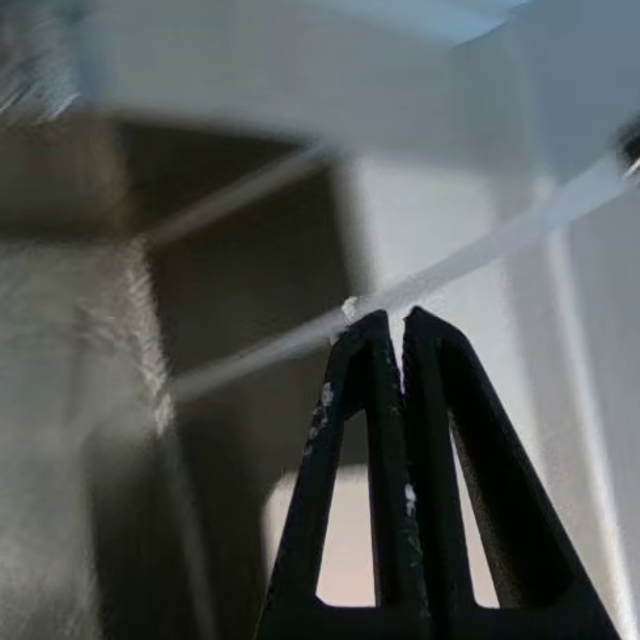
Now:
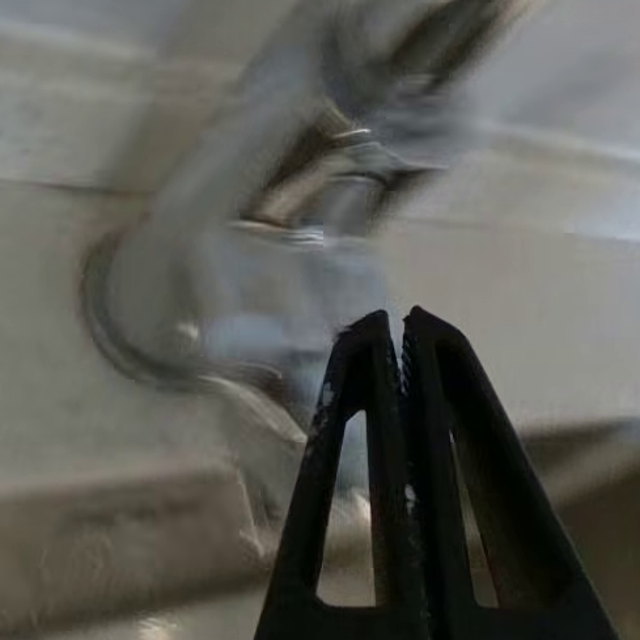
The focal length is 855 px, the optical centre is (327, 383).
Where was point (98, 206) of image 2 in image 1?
out of view
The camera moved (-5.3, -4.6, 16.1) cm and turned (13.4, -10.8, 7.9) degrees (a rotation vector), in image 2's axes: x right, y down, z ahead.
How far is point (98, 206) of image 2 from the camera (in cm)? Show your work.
In image 1: out of view, so can't triangulate
Depth ≈ 28.6 cm
